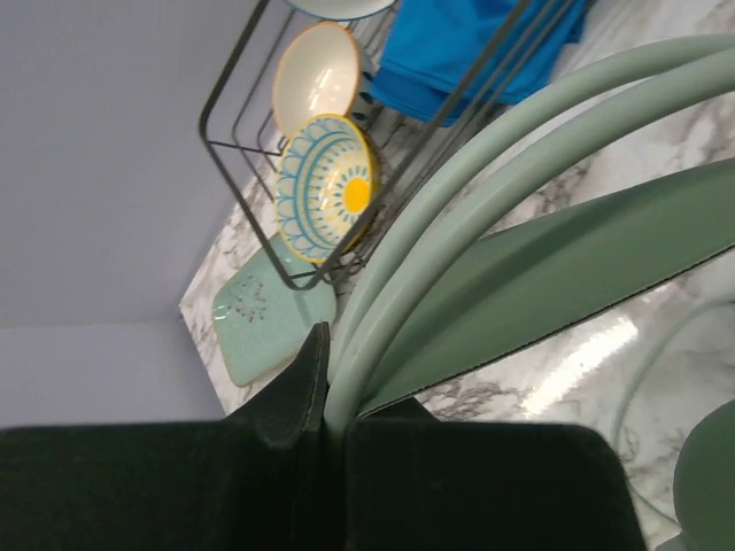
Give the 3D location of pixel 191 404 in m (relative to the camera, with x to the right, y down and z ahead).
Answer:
(-0.262, 0.181, 0.654)

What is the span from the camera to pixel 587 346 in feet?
1.092

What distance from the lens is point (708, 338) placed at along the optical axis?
28.7 centimetres

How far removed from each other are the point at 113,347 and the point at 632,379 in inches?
25.64

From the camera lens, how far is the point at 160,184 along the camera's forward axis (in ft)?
1.798

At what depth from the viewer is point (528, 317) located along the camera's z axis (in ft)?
0.255

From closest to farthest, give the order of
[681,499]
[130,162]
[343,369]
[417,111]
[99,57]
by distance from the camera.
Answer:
1. [343,369]
2. [681,499]
3. [417,111]
4. [99,57]
5. [130,162]

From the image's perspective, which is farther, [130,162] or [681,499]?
[130,162]

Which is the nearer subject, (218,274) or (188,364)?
(218,274)

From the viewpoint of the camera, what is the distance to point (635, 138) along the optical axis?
0.315 metres

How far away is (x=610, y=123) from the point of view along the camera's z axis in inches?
2.55

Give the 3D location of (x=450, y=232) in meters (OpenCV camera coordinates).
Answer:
(0.013, -0.008, 0.071)

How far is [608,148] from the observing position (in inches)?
12.85

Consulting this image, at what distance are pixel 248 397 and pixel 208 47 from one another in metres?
0.421

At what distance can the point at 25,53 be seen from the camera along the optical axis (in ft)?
1.252

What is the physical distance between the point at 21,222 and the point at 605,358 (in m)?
0.591

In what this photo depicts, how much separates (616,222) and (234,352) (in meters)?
0.562

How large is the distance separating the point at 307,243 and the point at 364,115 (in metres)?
0.130

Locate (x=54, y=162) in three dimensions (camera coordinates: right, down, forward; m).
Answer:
(-0.327, -0.123, 0.461)

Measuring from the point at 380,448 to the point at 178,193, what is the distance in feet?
1.988

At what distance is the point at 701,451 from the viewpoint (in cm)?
16.7

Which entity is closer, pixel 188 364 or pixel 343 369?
pixel 343 369

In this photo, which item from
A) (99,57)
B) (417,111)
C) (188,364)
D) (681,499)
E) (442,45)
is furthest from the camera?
(188,364)
